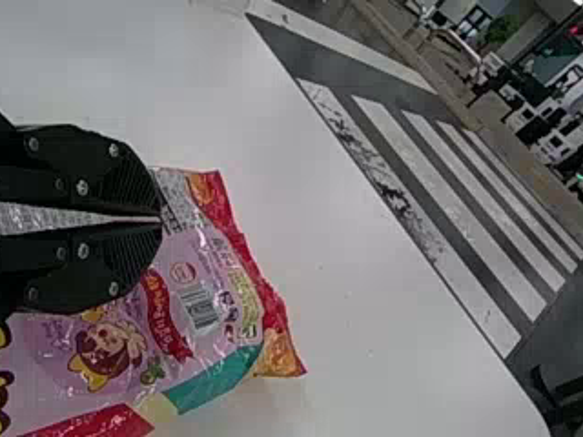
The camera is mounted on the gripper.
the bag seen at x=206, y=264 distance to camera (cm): 24
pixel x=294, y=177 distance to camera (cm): 47
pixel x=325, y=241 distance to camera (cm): 42
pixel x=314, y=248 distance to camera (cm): 40
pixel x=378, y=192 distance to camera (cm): 250
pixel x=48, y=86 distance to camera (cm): 33
